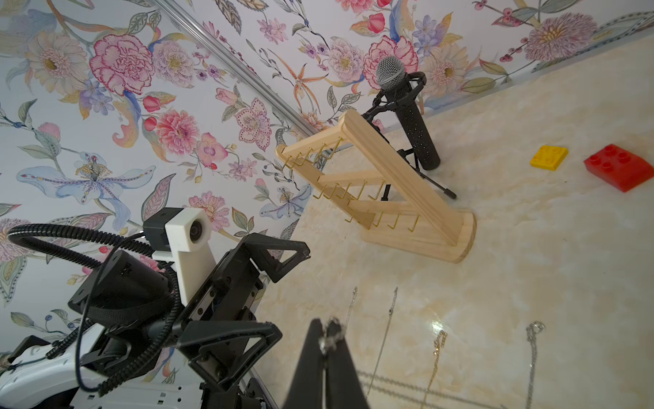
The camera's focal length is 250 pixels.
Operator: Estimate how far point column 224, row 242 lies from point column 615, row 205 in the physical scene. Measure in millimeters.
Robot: That's roughly 869 millimeters.
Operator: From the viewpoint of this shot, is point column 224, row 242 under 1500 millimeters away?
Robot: yes
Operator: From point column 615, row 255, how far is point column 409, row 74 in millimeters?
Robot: It's about 361 millimeters.
